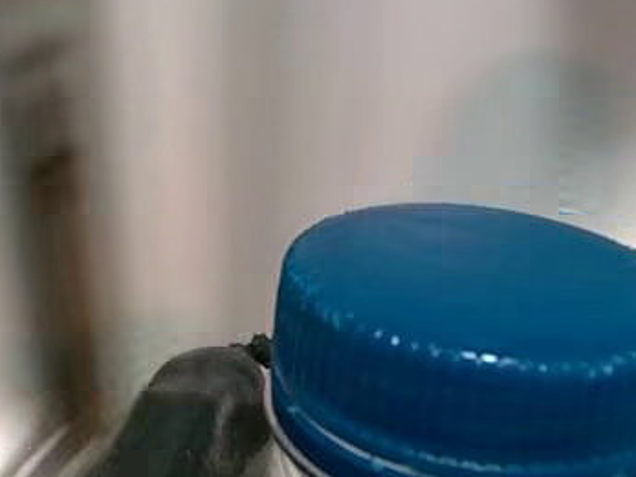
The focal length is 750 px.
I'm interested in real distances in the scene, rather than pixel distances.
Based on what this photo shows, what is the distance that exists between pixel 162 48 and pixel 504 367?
187 millimetres

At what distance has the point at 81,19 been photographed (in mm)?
215

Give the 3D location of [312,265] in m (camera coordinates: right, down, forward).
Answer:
(0.000, 0.002, 0.065)

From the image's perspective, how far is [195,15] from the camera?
218 millimetres

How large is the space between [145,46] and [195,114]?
2.4 centimetres

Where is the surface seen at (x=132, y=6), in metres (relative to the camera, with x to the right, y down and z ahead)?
(-0.051, -0.064, 0.213)

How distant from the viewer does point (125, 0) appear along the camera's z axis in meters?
0.212

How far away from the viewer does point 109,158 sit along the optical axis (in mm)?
232

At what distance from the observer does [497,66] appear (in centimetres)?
27.5

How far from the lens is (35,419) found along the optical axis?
1.002 feet

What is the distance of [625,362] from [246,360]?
0.040 metres

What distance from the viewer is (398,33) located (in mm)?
248

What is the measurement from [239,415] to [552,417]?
0.102 feet

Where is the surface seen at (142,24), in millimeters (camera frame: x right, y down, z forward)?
(-49, -59, 216)

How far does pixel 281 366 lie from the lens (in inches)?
2.52

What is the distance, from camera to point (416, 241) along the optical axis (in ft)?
0.236
